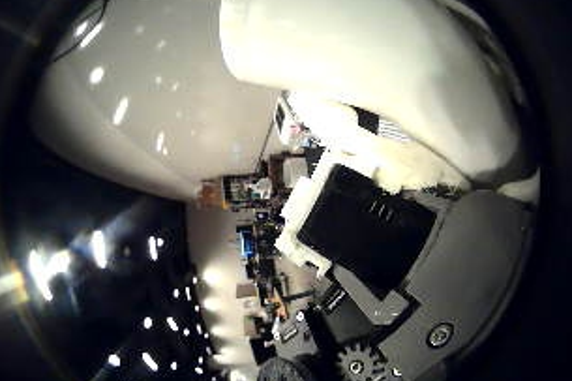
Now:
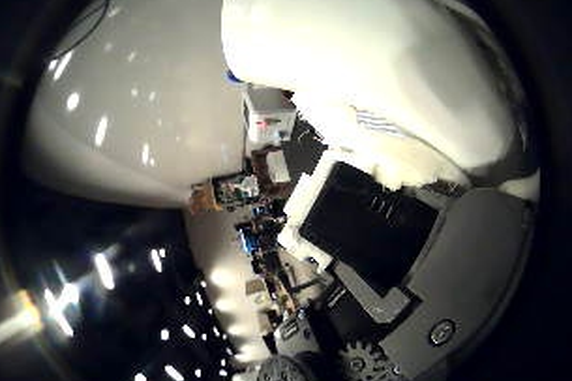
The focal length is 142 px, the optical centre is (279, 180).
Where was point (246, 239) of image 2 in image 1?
[245, 242]
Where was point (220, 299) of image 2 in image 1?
[208, 298]
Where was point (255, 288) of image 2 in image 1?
[246, 292]
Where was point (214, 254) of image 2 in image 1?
[211, 252]
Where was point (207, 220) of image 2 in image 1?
[209, 218]
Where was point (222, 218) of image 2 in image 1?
[224, 218]
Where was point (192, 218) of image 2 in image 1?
[195, 213]
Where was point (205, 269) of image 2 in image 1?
[199, 266]
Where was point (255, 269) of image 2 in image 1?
[249, 273]
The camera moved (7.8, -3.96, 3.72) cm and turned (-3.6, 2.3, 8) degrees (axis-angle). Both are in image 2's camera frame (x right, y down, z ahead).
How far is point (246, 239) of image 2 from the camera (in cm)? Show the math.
Same point in image 1: (245, 242)
Lens distortion: small
Without the rotation = (245, 242) rotated by (3.6, -2.3, -8) degrees = (248, 237)
Shift in x = 248 - 246 = 2 px, too small to triangulate
Depth: about 490.4 cm
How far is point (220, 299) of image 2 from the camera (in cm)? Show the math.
Same point in image 1: (208, 298)
Lens distortion: too large to triangulate
Depth: about 480.6 cm
